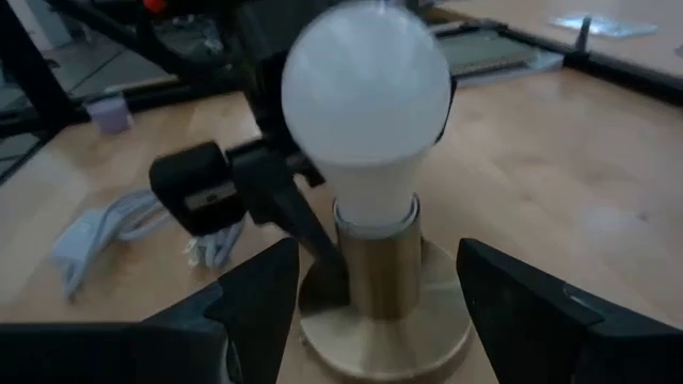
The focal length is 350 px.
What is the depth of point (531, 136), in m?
0.34
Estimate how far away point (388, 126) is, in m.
0.11
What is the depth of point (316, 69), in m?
0.11
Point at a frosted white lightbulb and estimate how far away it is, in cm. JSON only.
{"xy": [366, 76], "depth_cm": 10.4}
